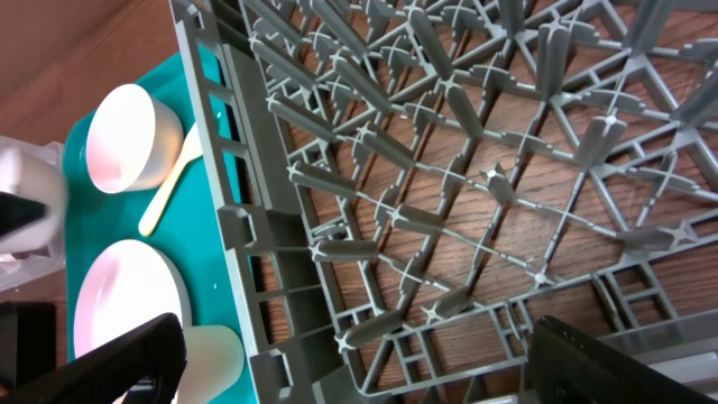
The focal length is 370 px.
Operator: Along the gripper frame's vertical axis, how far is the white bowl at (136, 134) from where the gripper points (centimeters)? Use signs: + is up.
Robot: -2.9
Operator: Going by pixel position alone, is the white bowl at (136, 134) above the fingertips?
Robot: yes
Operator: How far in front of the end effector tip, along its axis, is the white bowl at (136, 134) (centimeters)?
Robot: 32.3
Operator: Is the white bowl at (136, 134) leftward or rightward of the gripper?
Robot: left
